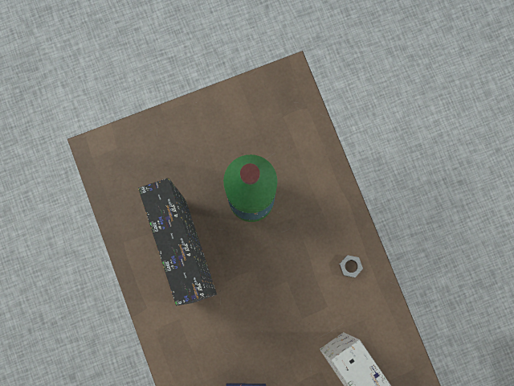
**So how far away from us is the bottle at (x=250, y=187) in this picture?
A) 111 centimetres B) 35 centimetres C) 75 centimetres D) 51 centimetres**
A

**What depth would a depth sensor at the camera report for point (x=254, y=190)?
A) 227 centimetres B) 462 centimetres C) 112 centimetres D) 941 centimetres**
C

**Now determine: the box at (x=177, y=242) or the nut at (x=356, y=263), which is farther from the camera?
A) the box B) the nut**
B

**am i right that point (x=120, y=306) is further from camera than point (x=229, y=194)
A) Yes B) No**
A

